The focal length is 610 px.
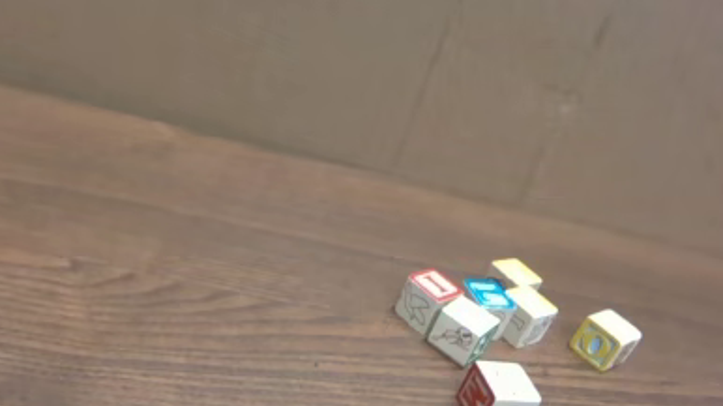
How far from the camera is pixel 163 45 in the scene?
56.5 cm

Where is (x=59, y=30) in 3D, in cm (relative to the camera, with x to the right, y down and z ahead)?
(-28.2, -16.1, 54.9)

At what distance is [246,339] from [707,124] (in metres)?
0.542

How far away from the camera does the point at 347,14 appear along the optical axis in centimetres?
56.7

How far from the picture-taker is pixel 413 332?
41.6 centimetres

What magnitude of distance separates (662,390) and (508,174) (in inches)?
10.84

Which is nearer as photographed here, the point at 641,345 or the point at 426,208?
the point at 641,345

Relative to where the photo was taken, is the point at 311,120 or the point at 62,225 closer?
the point at 62,225

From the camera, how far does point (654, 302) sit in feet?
1.885

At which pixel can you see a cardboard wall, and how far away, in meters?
[261,10], 0.558 meters

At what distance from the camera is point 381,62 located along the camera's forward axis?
1.942 feet

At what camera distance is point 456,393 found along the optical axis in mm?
373

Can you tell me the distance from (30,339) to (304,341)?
15.6cm

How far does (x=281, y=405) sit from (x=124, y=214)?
197mm

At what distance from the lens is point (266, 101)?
1.964 feet

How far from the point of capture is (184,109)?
59.4 centimetres

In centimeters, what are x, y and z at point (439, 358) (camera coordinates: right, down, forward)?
(5.0, 10.2, 40.0)

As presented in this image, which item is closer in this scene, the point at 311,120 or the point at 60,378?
the point at 60,378
